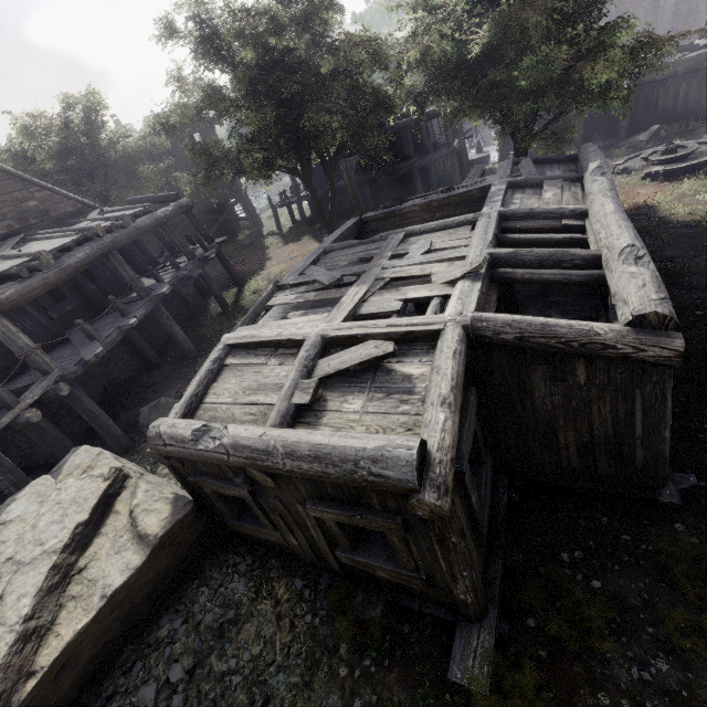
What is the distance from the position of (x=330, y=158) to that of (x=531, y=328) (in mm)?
18051

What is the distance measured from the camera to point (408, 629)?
193 inches

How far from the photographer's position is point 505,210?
790cm

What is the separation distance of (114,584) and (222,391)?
308cm

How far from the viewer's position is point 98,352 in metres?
9.48

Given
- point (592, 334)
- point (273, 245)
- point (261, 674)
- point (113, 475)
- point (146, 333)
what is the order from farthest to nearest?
1. point (273, 245)
2. point (146, 333)
3. point (113, 475)
4. point (261, 674)
5. point (592, 334)

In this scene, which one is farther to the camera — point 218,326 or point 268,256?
point 268,256

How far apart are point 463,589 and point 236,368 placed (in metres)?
4.85

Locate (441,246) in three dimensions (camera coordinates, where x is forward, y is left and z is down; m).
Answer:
(7.48, -1.86, -2.25)

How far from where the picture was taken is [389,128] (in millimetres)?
22453

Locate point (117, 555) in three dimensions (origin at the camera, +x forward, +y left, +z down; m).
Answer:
(5.39, 3.60, 3.07)

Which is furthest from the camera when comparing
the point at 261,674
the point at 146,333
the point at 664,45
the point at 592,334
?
the point at 146,333

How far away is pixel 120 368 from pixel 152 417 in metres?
4.00

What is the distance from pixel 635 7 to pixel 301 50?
48.1 m

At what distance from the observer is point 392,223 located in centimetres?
1141

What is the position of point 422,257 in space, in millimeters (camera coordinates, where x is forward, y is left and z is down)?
(7133, -1393, -1928)

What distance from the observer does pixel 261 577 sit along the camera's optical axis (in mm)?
6121

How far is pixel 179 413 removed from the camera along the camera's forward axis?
598 cm

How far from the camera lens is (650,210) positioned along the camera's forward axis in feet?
44.8

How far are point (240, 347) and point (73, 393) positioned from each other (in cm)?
580

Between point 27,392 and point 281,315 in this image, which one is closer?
point 281,315

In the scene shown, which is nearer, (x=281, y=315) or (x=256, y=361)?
(x=256, y=361)

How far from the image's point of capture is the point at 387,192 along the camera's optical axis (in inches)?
1044
